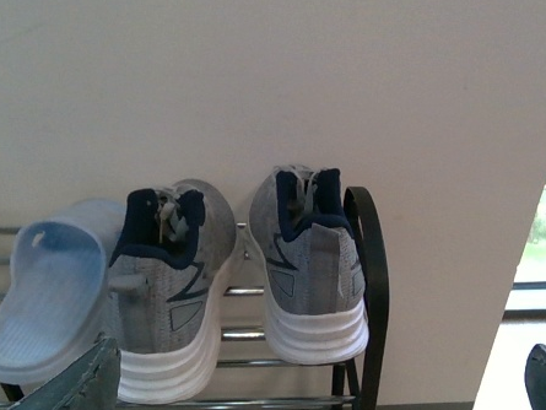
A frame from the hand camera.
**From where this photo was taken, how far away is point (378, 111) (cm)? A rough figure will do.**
52 centimetres.

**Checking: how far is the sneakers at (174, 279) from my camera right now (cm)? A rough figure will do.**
33 centimetres.

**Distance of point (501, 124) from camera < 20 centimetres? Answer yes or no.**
No.

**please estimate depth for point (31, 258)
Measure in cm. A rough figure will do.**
45 centimetres.

